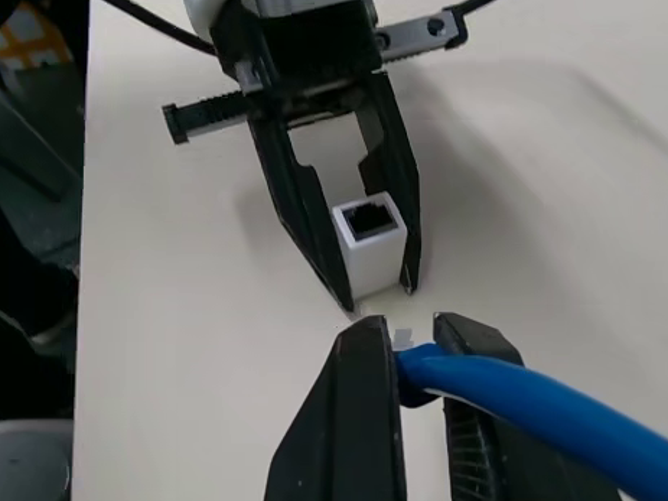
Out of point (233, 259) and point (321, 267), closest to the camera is point (321, 267).
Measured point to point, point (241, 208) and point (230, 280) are four centimetres apart.
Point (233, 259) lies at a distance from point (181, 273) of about two centimetres.
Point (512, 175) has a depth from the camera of twenty-three centimetres.
